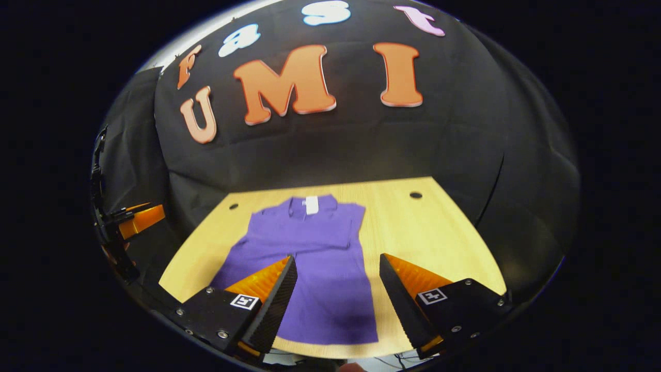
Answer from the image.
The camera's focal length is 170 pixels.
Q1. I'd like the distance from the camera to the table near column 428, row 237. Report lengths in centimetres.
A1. 40.1 cm

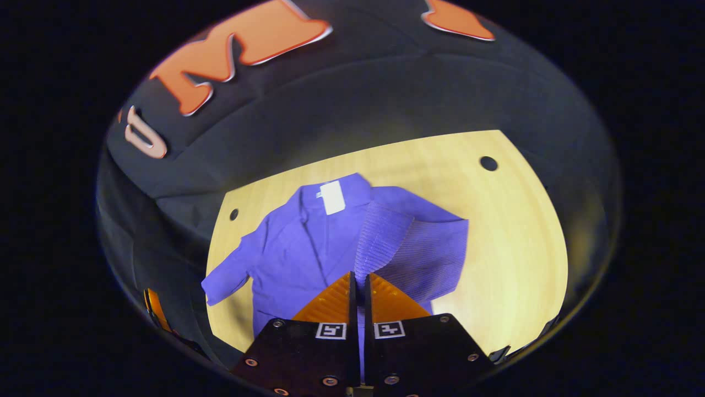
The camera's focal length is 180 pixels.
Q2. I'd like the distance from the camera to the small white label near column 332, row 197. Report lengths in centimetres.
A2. 43.3 cm

